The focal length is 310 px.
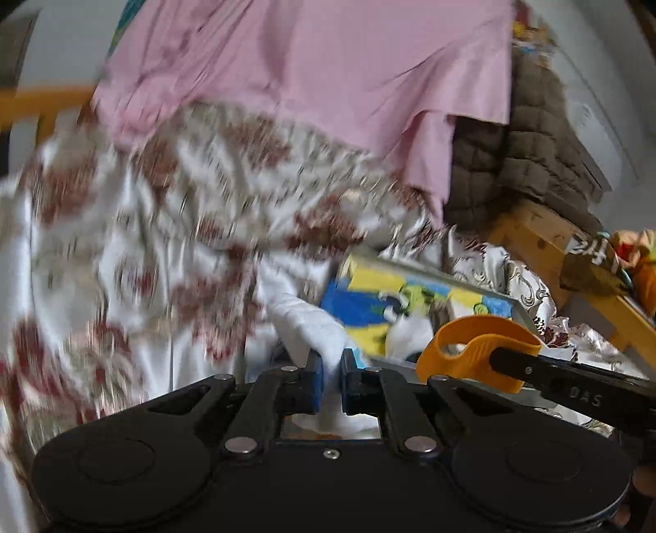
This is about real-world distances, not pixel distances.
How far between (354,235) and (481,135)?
539mm

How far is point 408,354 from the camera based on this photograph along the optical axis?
0.324m

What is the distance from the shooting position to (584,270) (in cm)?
49.5

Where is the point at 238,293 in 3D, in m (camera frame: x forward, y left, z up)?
(0.303, 0.094, -0.010)

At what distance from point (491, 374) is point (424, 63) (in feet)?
3.558

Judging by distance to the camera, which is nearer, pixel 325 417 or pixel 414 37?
pixel 325 417

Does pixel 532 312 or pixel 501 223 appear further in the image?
pixel 501 223

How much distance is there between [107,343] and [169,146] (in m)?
0.424

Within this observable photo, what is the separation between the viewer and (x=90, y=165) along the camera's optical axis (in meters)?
0.323

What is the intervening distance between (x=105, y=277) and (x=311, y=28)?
94.1 cm

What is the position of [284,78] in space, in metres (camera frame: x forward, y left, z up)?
(0.756, 0.141, 0.606)

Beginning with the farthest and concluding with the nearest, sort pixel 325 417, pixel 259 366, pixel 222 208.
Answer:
pixel 222 208
pixel 259 366
pixel 325 417

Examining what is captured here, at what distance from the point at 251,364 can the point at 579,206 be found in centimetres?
103.2

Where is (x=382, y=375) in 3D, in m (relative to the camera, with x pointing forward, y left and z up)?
(0.102, -0.017, -0.032)

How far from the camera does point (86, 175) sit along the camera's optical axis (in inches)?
11.93

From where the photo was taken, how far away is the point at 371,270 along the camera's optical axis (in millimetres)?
523

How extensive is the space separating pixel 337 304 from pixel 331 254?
0.164m

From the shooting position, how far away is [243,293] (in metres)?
0.304

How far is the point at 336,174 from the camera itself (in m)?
0.620

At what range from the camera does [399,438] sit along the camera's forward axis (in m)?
0.062

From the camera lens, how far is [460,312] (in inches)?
14.60

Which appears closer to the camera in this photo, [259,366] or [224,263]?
[259,366]

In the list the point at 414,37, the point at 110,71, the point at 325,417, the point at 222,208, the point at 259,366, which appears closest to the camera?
the point at 325,417
